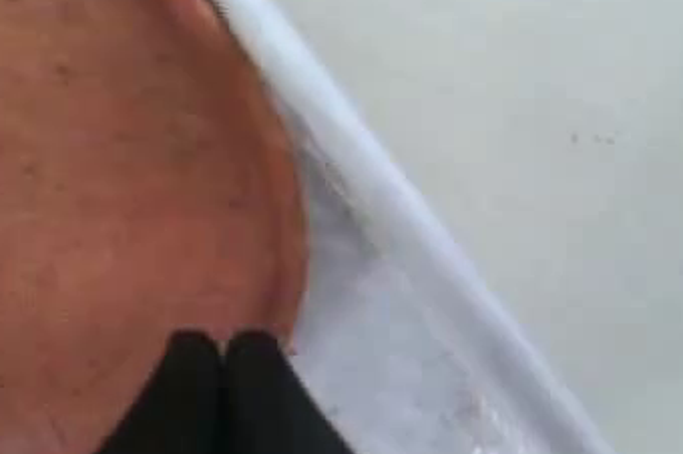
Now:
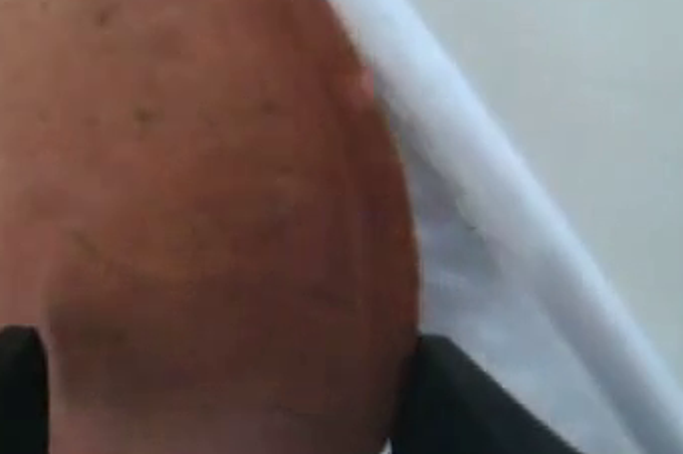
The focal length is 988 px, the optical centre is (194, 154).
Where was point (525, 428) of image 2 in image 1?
on the gripper
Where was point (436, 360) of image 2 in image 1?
on the gripper
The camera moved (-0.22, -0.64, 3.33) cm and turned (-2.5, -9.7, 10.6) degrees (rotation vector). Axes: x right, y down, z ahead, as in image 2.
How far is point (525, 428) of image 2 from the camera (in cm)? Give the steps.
Same point in image 1: it moves with the camera, so can't triangulate
Depth ≈ 9.4 cm
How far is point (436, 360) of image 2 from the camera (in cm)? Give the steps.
Same point in image 1: it moves with the camera, so can't triangulate
Depth ≈ 10.9 cm
